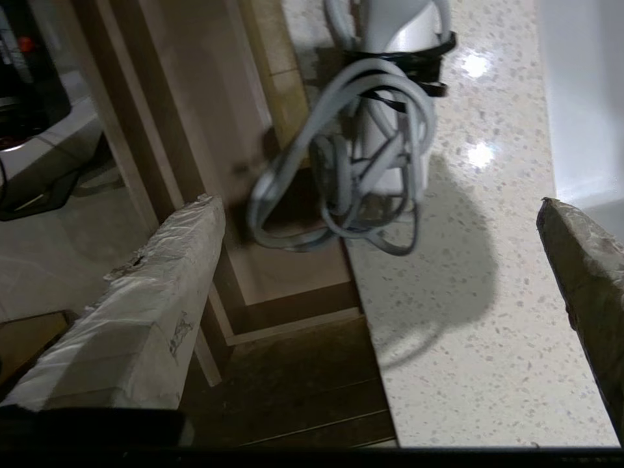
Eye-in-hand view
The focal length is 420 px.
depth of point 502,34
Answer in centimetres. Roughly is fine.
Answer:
~26 cm.
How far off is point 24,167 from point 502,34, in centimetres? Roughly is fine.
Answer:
~86 cm.
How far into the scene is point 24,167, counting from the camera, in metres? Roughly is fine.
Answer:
~0.82 m.
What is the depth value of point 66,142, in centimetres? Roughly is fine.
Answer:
~81 cm.
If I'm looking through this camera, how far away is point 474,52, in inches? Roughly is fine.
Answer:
~10 in.
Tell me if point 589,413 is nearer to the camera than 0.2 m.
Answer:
No.
